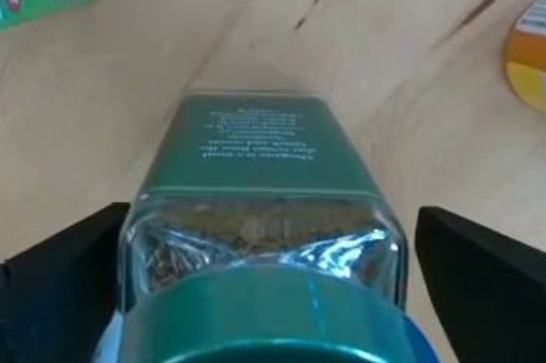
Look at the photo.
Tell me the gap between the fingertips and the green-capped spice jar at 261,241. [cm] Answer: 4 cm
